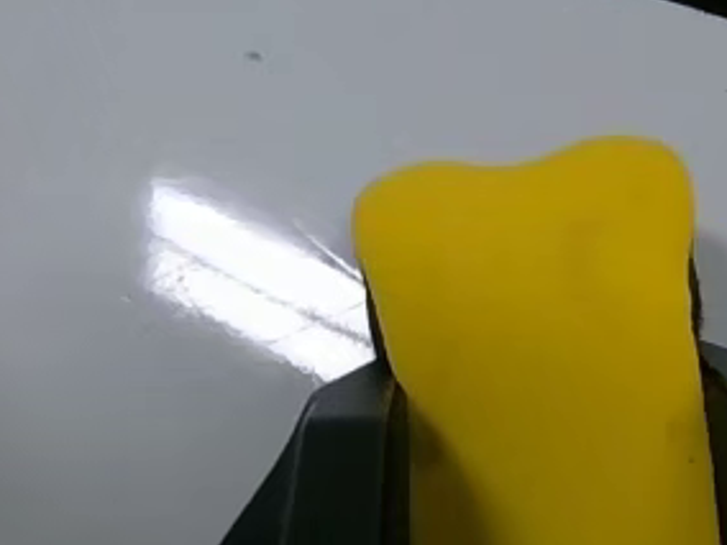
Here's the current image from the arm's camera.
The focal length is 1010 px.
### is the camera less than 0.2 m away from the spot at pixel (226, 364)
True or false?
True.

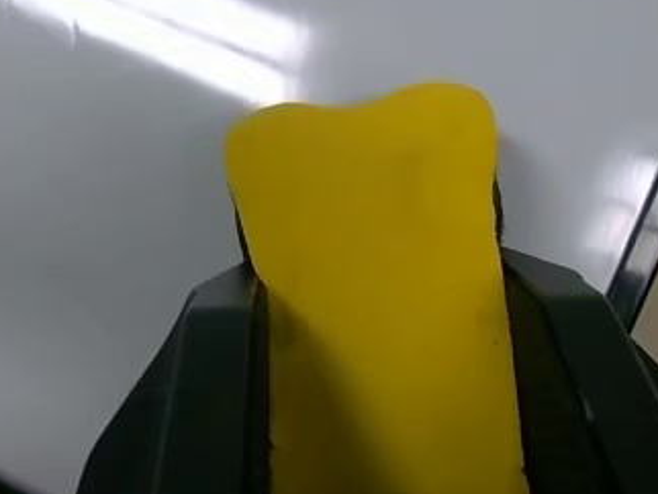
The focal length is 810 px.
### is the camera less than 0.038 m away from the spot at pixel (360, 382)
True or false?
False.

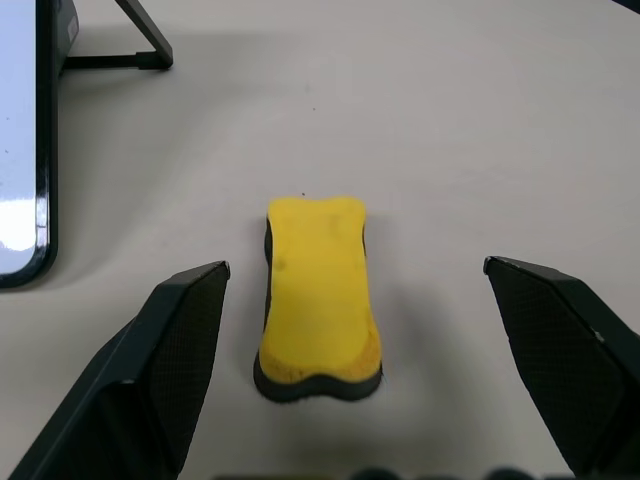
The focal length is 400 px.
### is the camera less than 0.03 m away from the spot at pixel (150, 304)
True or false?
False.

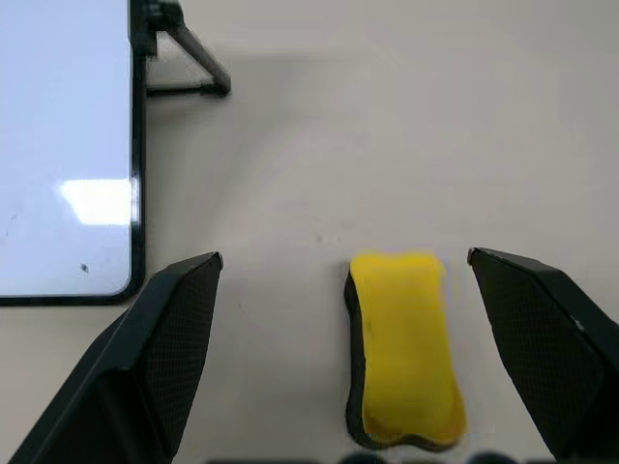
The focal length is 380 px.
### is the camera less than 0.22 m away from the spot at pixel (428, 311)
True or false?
True.

